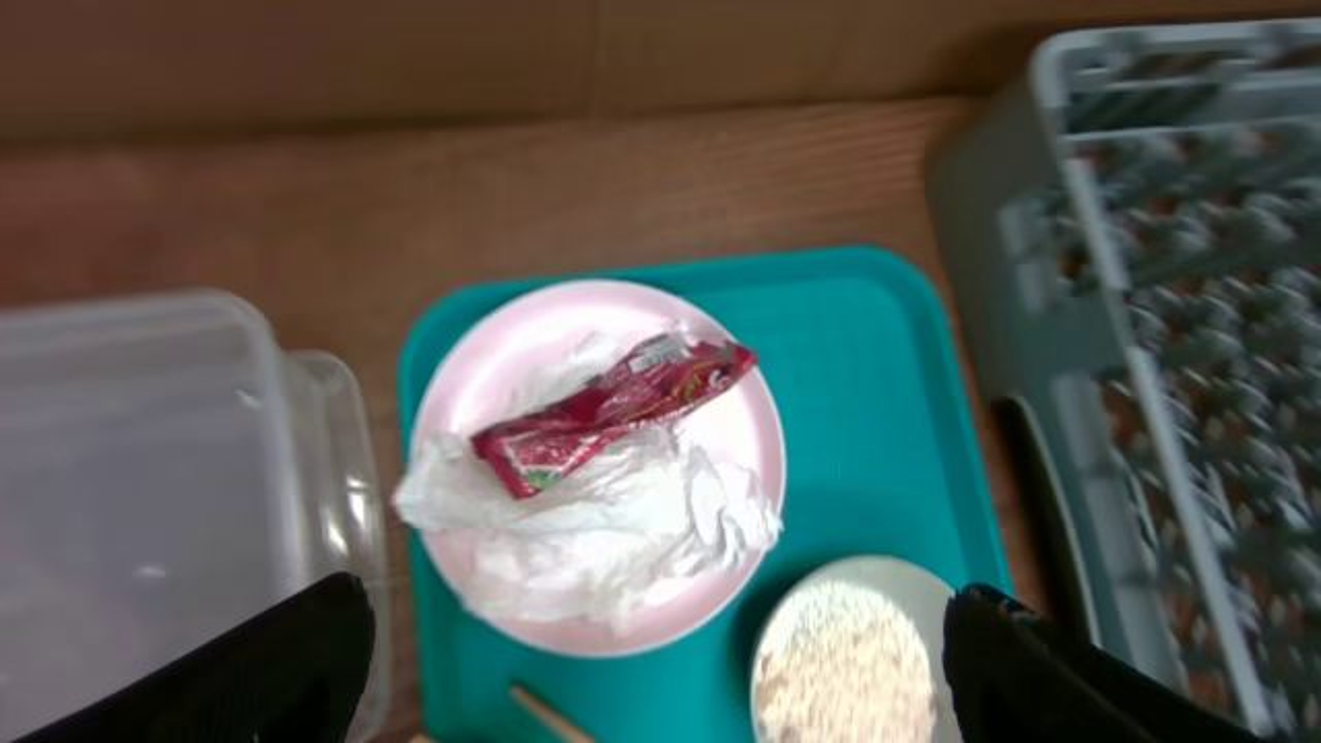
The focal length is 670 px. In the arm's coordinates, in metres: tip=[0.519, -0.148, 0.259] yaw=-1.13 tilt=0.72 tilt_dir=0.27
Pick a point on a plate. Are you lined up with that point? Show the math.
Plate: at (525, 337)
Spot straight below the gripper: (581, 561)
Offset right in the picture ≈ -0.034 m
Offset up in the picture ≈ 0.115 m
Picture right, in the arm's axes = (cos(yaw), sin(yaw)) = (cos(-1.13), sin(-1.13)) = (0.427, -0.904)
Picture up, in the arm's axes = (-sin(yaw), cos(yaw)) = (0.904, 0.427)
Move = offset right × picture right + offset up × picture up = -0.034 × (0.427, -0.904) + 0.115 × (0.904, 0.427) = (0.089, 0.080) m
Target = tip + move = (0.519, -0.148) + (0.089, 0.080) = (0.608, -0.068) m
Distance to move = √(0.089² + 0.080²) = 0.120 m
Lined up (within 0.02 m)? 0.120 ≥ 0.02, so no
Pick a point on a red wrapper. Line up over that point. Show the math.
Red wrapper: at (671, 374)
Spot straight below the gripper: (581, 561)
Offset right in the picture ≈ 0.040 m
Offset up in the picture ≈ 0.092 m
Picture right, in the arm's axes = (cos(yaw), sin(yaw)) = (cos(-1.13), sin(-1.13)) = (0.427, -0.904)
Picture up, in the arm's axes = (-sin(yaw), cos(yaw)) = (0.904, 0.427)
Move = offset right × picture right + offset up × picture up = 0.040 × (0.427, -0.904) + 0.092 × (0.904, 0.427) = (0.100, 0.003) m
Target = tip + move = (0.519, -0.148) + (0.100, 0.003) = (0.619, -0.145) m
Distance to move = √(0.100² + 0.003²) = 0.100 m
Lined up to begin with (within 0.02 m)? 0.100 ≥ 0.02, so no
